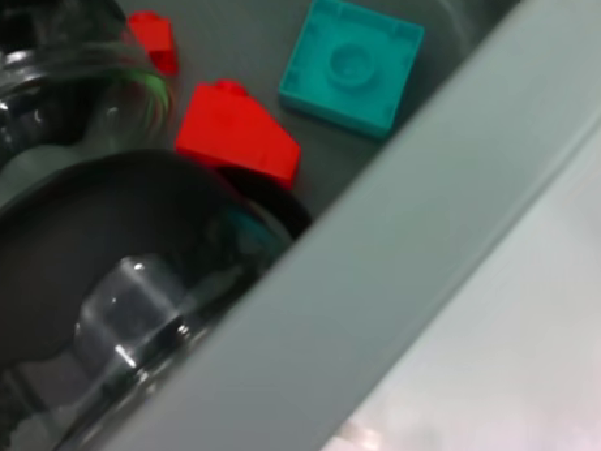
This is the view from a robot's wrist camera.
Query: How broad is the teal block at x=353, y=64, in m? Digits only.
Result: 0.032
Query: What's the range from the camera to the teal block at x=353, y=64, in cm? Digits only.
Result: 22.1
